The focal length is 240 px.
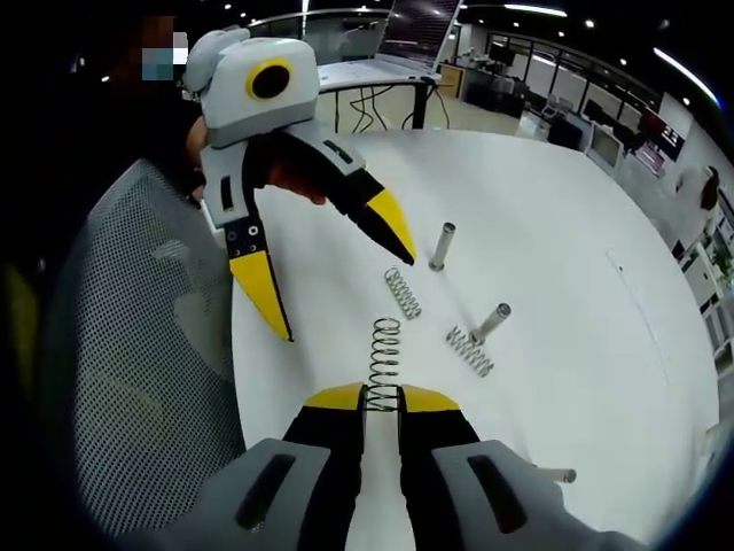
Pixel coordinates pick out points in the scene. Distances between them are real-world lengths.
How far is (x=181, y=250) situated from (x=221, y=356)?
11.9cm

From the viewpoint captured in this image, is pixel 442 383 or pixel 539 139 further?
pixel 539 139

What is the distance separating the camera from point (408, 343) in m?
0.21

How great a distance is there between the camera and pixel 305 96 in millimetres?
118

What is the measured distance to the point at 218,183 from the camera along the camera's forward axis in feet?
0.37

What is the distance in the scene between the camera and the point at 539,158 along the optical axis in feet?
1.57

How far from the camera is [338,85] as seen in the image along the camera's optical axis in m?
0.32

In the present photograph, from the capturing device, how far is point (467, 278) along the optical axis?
24.8 centimetres

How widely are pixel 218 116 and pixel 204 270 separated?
0.19m

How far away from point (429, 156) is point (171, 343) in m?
0.48

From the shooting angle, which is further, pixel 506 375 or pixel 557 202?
pixel 557 202

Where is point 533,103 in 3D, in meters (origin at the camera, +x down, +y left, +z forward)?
(-3.819, -3.394, 3.362)

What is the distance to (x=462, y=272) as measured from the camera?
0.828 feet

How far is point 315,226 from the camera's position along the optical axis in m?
0.29

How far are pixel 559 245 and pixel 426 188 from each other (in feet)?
0.73

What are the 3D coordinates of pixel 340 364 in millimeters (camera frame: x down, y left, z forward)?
(70, 31, 194)

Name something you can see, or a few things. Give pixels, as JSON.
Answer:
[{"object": "spring", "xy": [384, 348]}]

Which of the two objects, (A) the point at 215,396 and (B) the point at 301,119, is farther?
(A) the point at 215,396
